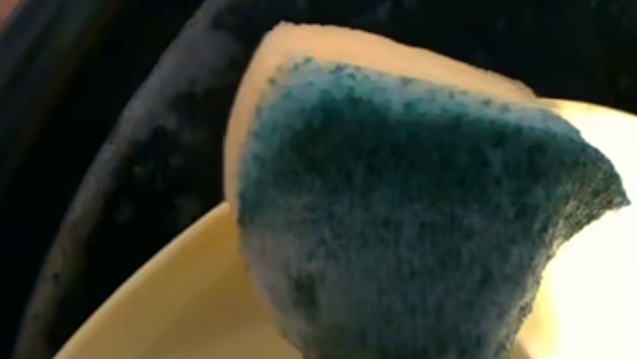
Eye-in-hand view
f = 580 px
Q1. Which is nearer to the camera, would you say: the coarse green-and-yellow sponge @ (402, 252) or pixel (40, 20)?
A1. Comparing the coarse green-and-yellow sponge @ (402, 252) with pixel (40, 20), the nearer to the camera is the coarse green-and-yellow sponge @ (402, 252).

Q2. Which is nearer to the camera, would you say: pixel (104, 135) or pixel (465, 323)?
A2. Comparing pixel (104, 135) with pixel (465, 323), the nearer to the camera is pixel (465, 323).

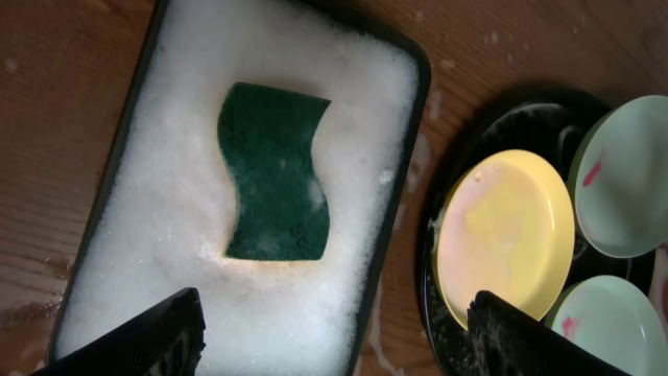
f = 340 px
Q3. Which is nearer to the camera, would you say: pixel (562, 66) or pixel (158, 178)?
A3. Comparing pixel (562, 66) with pixel (158, 178), the nearer to the camera is pixel (158, 178).

